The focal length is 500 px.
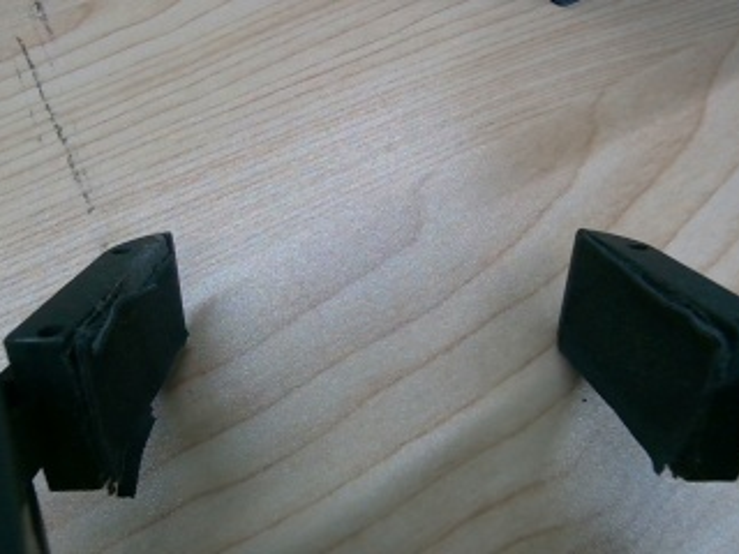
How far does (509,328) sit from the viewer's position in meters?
0.106

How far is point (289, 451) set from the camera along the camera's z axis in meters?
0.094

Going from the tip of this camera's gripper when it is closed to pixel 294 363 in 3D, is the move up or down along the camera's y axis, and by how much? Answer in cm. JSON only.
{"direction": "down", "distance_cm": 2.2}

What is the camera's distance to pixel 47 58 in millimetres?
131

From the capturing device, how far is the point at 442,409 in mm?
99

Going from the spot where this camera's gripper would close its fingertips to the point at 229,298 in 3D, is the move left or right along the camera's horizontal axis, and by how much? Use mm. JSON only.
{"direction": "left", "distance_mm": 28}

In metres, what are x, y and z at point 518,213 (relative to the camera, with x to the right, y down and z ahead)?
(0.034, -0.015, 0.118)

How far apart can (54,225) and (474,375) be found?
0.325 feet

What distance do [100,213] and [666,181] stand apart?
13.4cm

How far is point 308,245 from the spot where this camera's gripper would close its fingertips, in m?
0.013

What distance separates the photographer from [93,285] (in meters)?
0.071

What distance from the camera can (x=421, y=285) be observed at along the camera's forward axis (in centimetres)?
11.0

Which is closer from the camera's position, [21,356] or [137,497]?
[21,356]

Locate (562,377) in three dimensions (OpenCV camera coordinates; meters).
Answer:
(0.039, 0.020, 0.103)

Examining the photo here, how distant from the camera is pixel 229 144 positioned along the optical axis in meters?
0.122

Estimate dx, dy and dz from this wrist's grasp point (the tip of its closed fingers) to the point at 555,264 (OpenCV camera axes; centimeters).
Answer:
(4.3, 0.2, 0.6)

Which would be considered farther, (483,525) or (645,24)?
(645,24)

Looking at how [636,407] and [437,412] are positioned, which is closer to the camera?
[636,407]

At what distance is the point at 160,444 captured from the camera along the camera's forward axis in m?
0.093

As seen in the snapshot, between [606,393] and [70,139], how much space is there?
0.427 ft

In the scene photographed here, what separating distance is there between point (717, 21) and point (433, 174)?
0.100 m

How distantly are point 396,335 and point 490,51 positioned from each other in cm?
8.7

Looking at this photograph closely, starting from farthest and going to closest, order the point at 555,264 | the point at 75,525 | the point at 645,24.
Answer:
1. the point at 645,24
2. the point at 555,264
3. the point at 75,525

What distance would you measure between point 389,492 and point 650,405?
0.046 m

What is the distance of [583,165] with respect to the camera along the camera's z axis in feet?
0.410

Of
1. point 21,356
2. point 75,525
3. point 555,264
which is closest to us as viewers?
point 21,356

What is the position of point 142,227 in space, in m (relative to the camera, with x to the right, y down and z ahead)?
(-0.052, -0.011, 0.112)
